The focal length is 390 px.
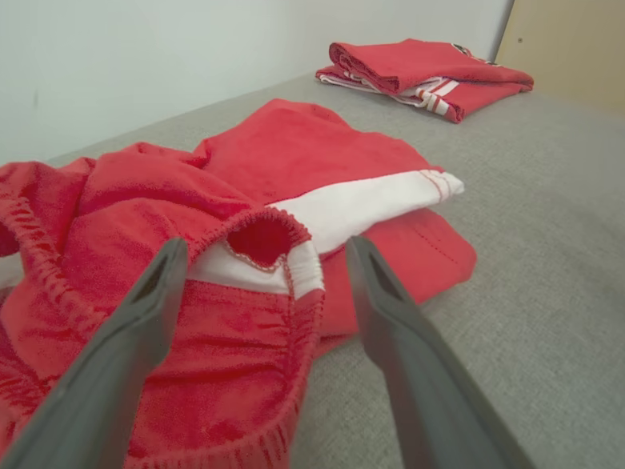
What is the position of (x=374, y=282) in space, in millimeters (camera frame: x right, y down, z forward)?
(15, 11, 95)

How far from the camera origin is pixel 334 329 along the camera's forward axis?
0.166 m

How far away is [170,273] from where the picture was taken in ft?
0.302

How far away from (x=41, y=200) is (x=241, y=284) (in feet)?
0.323

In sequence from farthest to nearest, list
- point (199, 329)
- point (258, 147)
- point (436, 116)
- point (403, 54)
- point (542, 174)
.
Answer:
1. point (403, 54)
2. point (436, 116)
3. point (542, 174)
4. point (258, 147)
5. point (199, 329)

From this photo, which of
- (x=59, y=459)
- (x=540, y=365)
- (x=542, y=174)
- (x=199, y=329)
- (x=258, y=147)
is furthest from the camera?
(x=542, y=174)

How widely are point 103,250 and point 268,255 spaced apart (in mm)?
71

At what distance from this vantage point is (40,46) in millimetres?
390

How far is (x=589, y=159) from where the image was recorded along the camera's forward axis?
0.355 metres

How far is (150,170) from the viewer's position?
179mm

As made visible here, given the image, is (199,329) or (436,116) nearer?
(199,329)

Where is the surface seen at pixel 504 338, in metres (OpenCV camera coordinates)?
(0.091, 0.050, 0.195)

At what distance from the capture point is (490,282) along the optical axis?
222 mm

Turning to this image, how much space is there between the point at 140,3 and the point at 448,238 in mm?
469

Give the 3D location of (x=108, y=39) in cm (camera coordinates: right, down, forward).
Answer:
(-24.7, -23.9, 44.1)

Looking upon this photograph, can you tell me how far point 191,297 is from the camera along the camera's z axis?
0.493ft

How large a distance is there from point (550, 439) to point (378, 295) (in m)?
0.128

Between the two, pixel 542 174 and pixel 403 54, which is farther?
pixel 403 54

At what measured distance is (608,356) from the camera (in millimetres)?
199

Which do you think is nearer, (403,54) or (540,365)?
(540,365)

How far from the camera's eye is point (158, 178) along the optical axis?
0.581ft

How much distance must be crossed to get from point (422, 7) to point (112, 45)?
0.693 m

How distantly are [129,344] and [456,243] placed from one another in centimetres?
16.8
